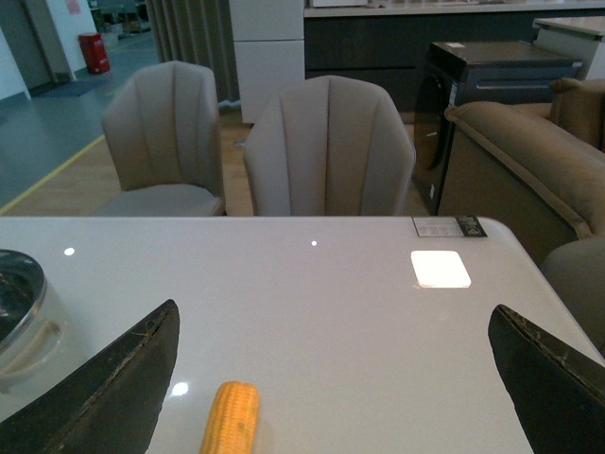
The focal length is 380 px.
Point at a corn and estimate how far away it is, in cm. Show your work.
Location: (233, 411)
Opposite edges: (209, 416), (256, 423)
Size in the image = sqrt((256 - 209)**2 + (423 - 416)**2) = 48 px
Real size ~ 4.9 cm
Depth = focal length * real size / size in the image = 380 * 4.9 / 48 = 38.8 cm
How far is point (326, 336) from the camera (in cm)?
54.7
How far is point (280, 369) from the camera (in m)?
0.493
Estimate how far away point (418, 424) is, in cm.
43.3
